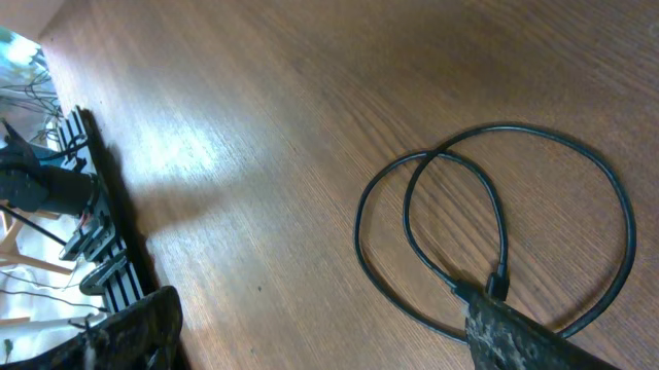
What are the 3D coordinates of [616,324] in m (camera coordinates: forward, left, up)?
(0.230, -0.201, -0.097)

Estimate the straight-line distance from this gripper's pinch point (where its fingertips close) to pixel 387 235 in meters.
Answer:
0.23

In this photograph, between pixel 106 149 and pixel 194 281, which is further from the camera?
pixel 106 149

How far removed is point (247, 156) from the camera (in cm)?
41.1

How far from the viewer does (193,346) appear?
0.38 m

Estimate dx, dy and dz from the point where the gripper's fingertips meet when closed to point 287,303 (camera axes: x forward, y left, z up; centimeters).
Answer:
(24.6, 3.9, -8.7)

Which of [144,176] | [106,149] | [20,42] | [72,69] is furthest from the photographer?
[20,42]

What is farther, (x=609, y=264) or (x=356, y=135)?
(x=356, y=135)

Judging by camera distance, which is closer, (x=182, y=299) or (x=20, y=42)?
(x=182, y=299)

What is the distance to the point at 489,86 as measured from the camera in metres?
0.30

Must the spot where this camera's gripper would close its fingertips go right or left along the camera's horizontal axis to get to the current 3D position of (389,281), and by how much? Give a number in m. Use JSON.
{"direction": "right", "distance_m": 0.057}

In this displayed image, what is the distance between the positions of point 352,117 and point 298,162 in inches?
3.08

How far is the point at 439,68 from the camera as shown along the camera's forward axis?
0.33m

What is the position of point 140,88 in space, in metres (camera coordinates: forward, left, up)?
(0.545, 0.306, 0.157)

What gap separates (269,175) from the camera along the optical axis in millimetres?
389

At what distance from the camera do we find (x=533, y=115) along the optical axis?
284 mm

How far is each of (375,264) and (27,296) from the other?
253.1cm

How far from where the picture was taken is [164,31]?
555 mm

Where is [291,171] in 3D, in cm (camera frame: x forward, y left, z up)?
(37.7, 3.9, 1.5)

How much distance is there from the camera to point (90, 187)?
0.47 meters

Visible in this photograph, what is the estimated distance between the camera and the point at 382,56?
1.189 feet

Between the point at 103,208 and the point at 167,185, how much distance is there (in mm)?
98

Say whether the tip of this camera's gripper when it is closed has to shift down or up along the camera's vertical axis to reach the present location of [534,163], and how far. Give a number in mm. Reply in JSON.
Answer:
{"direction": "up", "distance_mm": 52}

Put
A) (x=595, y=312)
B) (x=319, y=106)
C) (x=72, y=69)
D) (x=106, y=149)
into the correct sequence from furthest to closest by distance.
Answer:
1. (x=72, y=69)
2. (x=106, y=149)
3. (x=319, y=106)
4. (x=595, y=312)

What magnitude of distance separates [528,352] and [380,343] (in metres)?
0.25

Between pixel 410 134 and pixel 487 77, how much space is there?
8.6 centimetres

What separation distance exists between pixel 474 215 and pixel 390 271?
88 mm
